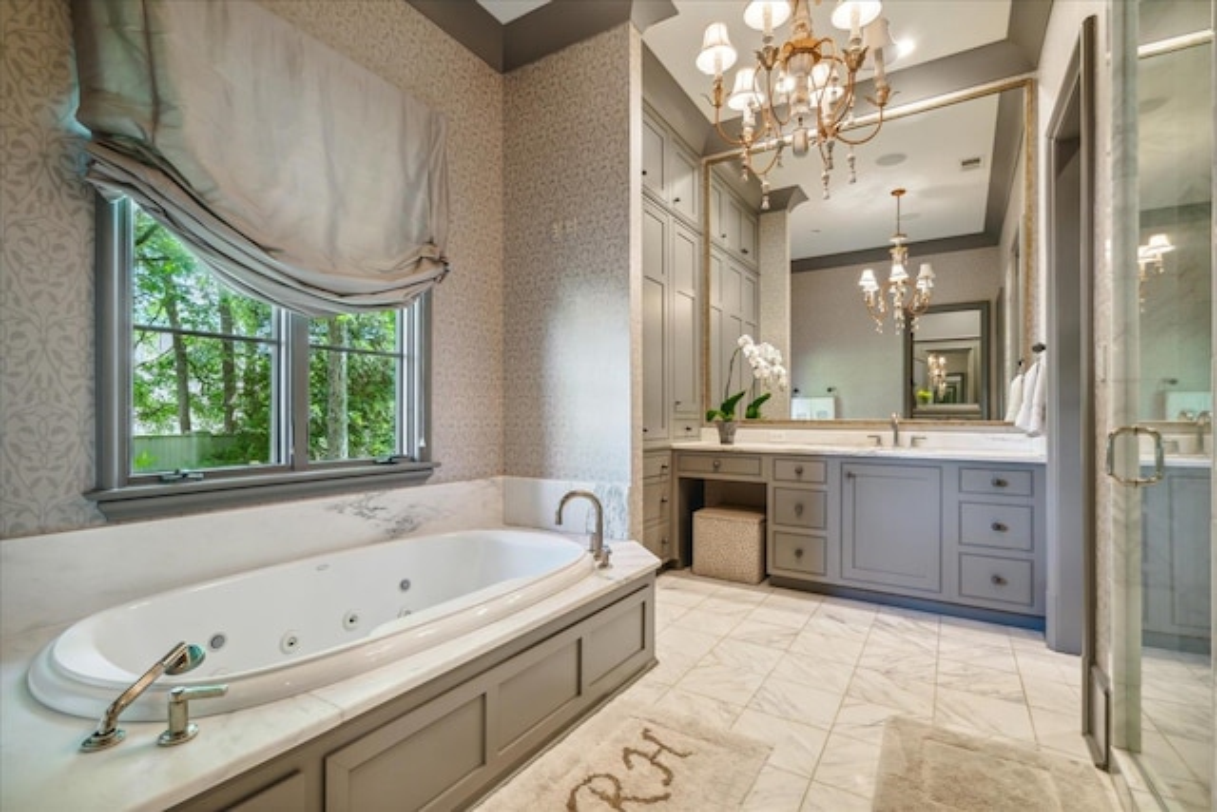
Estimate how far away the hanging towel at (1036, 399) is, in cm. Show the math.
Endpoints: (1044, 352), (1034, 436)
Real size ≈ 36.2 cm
Size in the image = √((1044 − 1034)² + (436 − 352)²) = 85 px
Focal length ≈ 560 px
Depth = focal length × real size ÷ size in the image = 560 × 36.2 ÷ 85 = 238.5 cm
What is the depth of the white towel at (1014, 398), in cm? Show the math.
Endpoints: (1018, 373), (1010, 423)
Real size ≈ 25.6 cm
Size in the image = √((1018 − 1010)² + (423 − 373)²) = 51 px
Depth = focal length × real size ÷ size in the image = 560 × 25.6 ÷ 51 = 281.1 cm
